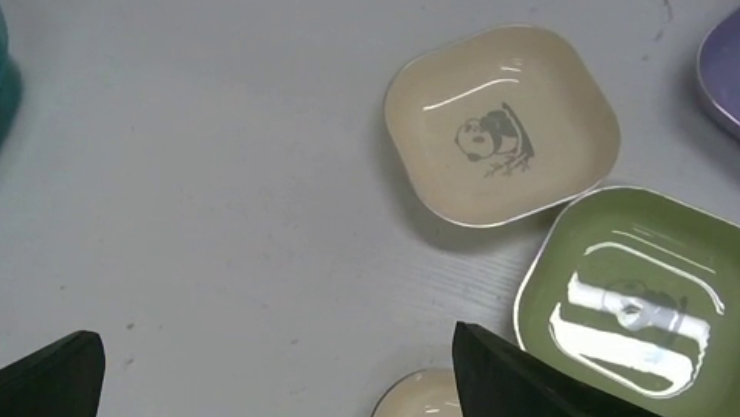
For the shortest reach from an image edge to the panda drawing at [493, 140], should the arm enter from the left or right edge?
right
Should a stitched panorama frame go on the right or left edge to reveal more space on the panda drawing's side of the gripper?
right
